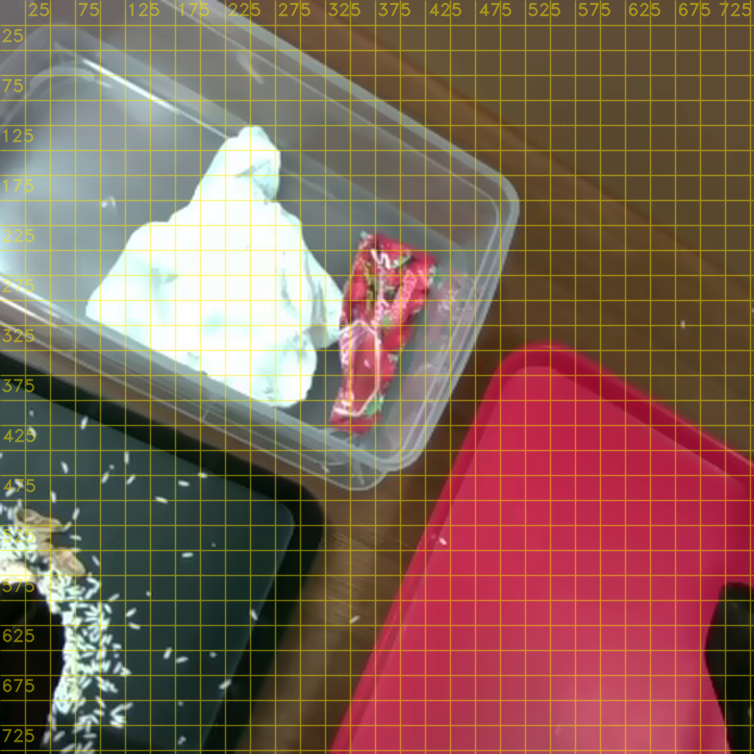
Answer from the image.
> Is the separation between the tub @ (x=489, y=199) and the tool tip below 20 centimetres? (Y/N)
N
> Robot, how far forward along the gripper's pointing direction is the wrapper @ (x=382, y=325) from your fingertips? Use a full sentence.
The gripper's remaining advance to be level with the wrapper @ (x=382, y=325) is 34.6 centimetres.
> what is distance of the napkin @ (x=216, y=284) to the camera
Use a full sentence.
Seen from the camera, the napkin @ (x=216, y=284) lies at a depth of 39.4 centimetres.
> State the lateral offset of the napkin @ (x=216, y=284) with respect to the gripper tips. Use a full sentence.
The left-right offset of the napkin @ (x=216, y=284) with respect to the end effector is 9.8 centimetres to the left.
